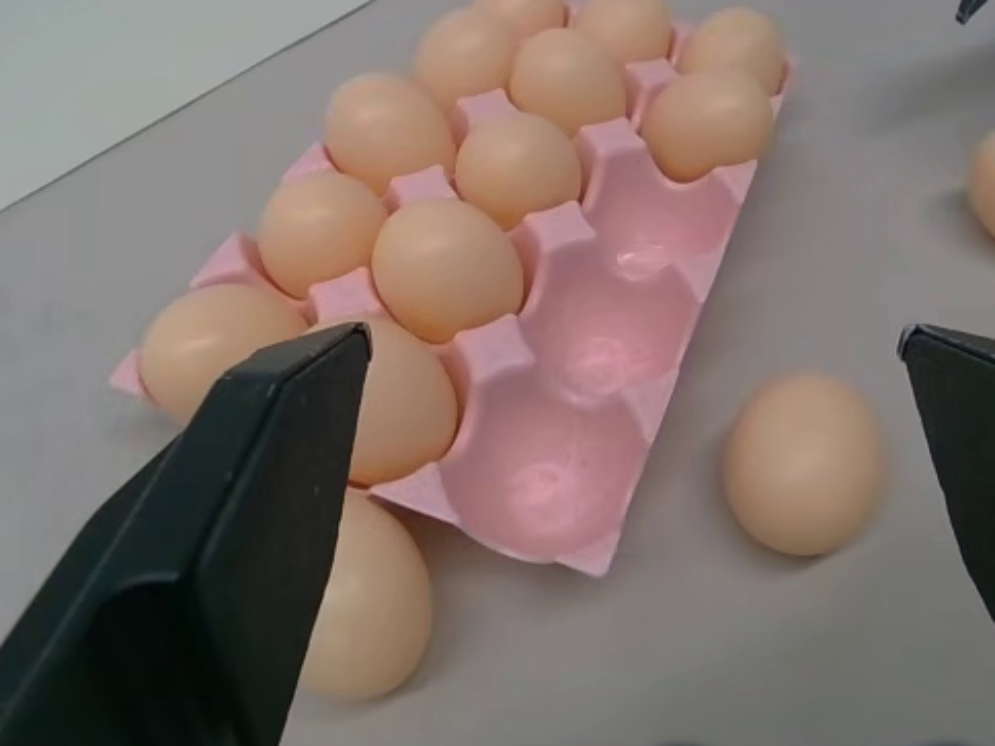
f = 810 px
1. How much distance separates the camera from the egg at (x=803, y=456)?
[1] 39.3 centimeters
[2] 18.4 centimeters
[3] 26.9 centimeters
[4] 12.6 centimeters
[2] 18.4 centimeters
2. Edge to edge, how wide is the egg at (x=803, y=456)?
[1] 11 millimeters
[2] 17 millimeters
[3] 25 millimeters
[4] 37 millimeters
[4] 37 millimeters
